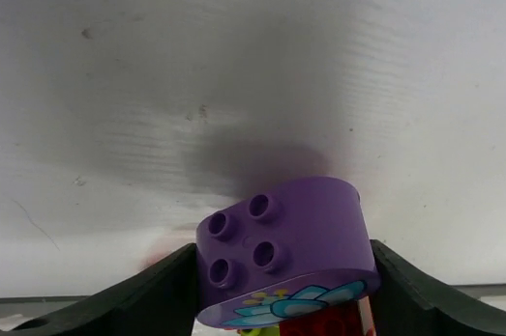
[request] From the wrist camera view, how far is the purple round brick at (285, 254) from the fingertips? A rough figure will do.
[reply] ~0.04 m.
